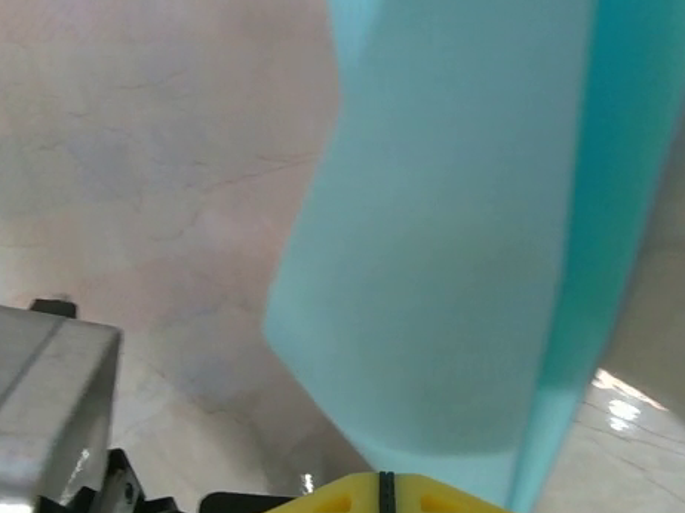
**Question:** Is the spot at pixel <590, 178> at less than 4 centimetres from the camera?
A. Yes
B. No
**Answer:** B

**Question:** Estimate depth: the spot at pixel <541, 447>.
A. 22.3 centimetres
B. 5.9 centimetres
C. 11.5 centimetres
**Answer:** C

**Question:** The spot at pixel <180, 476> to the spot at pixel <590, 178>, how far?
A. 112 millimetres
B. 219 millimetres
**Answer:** B

